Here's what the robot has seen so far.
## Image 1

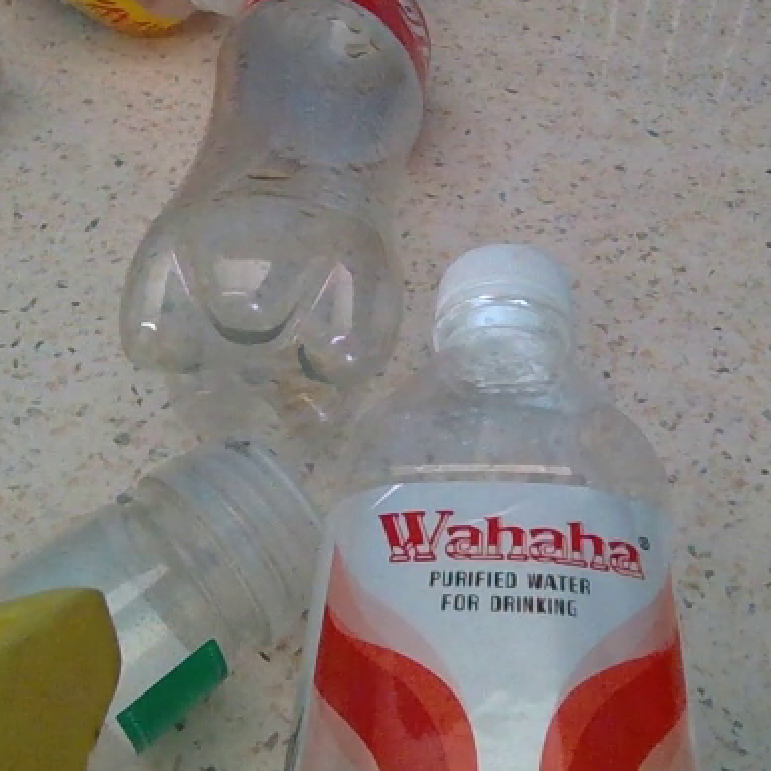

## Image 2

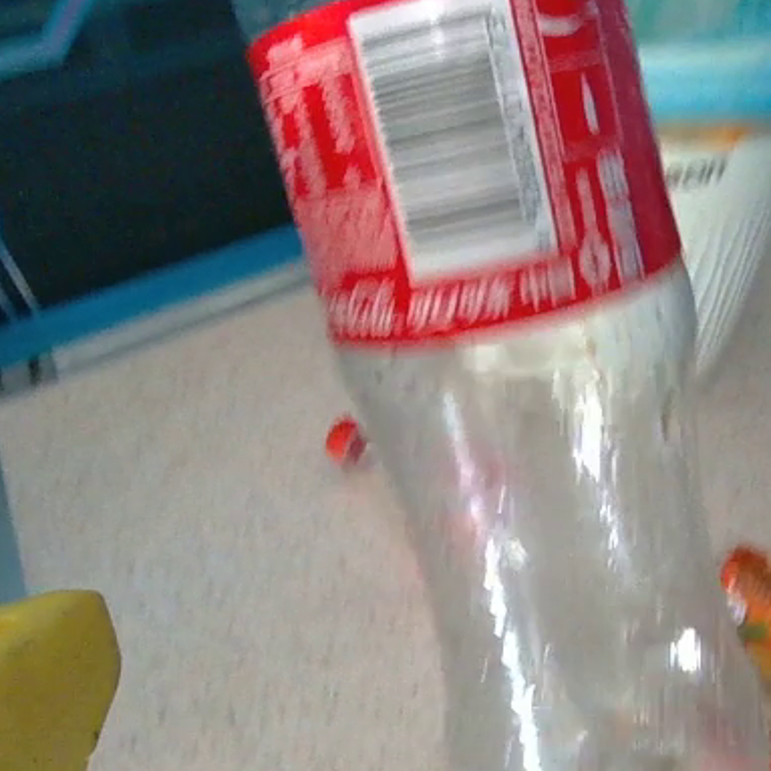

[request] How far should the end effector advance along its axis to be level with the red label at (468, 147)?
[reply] about 37 millimetres
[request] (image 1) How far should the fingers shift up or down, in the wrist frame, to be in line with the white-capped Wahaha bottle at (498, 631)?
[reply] down 12 millimetres
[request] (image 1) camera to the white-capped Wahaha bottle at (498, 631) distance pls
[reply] about 108 millimetres
